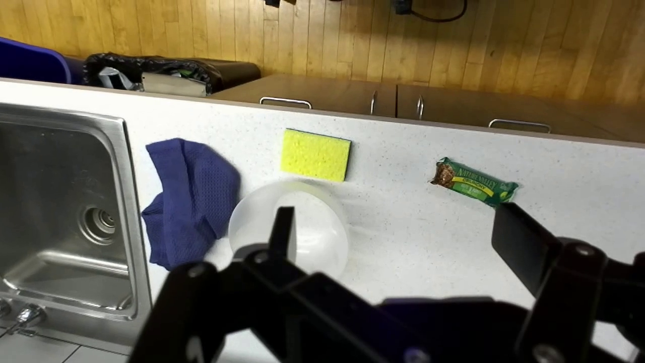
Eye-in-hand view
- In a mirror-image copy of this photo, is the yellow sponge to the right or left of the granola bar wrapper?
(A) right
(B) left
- A
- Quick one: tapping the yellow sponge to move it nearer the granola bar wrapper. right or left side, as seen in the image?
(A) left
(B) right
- A
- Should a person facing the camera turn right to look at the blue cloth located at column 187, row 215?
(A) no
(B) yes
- B
